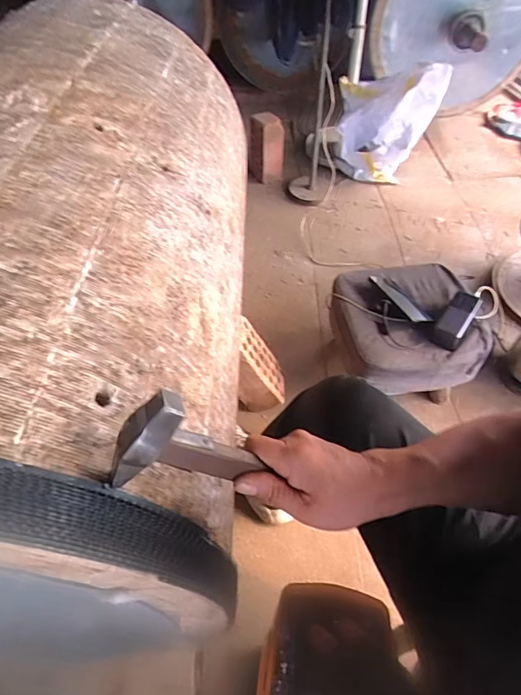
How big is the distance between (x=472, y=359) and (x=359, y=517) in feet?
2.071

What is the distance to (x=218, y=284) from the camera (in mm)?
605

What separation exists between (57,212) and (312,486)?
1.148 ft

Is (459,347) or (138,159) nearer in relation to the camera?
(138,159)

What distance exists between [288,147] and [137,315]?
1.495m

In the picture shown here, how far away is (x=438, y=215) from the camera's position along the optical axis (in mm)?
1523

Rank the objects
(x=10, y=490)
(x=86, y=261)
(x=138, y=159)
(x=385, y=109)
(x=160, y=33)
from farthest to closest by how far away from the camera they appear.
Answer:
(x=385, y=109)
(x=160, y=33)
(x=138, y=159)
(x=86, y=261)
(x=10, y=490)

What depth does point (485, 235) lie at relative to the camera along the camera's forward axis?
4.758ft

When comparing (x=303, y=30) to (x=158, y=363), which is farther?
(x=303, y=30)

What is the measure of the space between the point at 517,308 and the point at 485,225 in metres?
0.414

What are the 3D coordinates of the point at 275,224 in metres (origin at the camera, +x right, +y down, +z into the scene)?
(0.050, -0.403, 1.460)

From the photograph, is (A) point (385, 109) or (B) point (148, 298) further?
(A) point (385, 109)

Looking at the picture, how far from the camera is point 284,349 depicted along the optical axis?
3.941 feet

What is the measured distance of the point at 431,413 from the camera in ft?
3.453

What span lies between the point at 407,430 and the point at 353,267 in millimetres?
934

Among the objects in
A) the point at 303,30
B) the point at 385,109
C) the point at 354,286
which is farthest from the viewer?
the point at 385,109

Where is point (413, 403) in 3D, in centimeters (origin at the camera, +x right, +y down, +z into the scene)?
(36.6, 13.5, 107.0)

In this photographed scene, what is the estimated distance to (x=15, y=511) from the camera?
0.277m

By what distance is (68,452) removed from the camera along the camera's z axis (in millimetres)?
321

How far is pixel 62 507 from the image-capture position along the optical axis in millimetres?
296

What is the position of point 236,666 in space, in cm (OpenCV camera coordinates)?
(-4.1, 52.9, 73.9)

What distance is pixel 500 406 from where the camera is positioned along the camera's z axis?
104.8cm

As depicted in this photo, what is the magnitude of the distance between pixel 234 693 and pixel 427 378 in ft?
2.150
